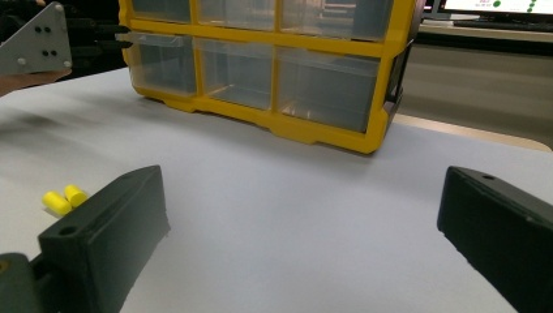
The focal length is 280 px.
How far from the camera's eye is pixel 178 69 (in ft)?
1.32

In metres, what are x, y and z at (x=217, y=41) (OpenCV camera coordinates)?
(-0.072, -0.142, 0.348)

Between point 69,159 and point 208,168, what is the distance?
14.6cm

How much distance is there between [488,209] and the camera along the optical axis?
3.05 inches

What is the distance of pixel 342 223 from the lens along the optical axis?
0.727ft

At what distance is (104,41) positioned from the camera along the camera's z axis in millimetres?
367

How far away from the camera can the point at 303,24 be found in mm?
303

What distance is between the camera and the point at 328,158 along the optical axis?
0.31 meters

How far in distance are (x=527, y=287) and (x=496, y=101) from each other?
4.562 ft

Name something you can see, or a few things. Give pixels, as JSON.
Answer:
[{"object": "screen", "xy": [498, 5]}]

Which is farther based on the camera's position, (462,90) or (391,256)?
(462,90)

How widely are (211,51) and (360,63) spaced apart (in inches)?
7.29

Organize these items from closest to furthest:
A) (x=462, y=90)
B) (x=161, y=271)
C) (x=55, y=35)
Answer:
(x=161, y=271) < (x=55, y=35) < (x=462, y=90)

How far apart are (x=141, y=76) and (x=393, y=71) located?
1.199 ft

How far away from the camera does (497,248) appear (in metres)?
0.07

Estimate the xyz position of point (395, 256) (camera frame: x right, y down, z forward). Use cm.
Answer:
(8.3, 6.9, 19.5)

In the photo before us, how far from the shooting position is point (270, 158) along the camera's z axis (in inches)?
12.01

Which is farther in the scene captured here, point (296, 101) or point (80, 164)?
point (296, 101)
